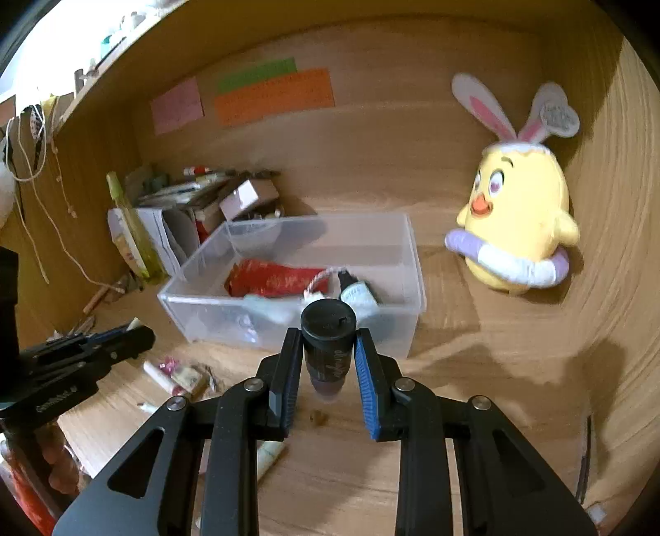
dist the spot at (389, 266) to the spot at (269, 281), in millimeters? 161 mm
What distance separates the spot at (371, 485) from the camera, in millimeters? 137 mm
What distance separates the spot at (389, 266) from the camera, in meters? 0.341 m
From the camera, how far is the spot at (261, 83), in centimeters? 30.8 cm
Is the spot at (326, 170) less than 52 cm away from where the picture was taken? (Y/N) Y
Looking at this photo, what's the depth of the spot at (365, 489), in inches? 5.3 in
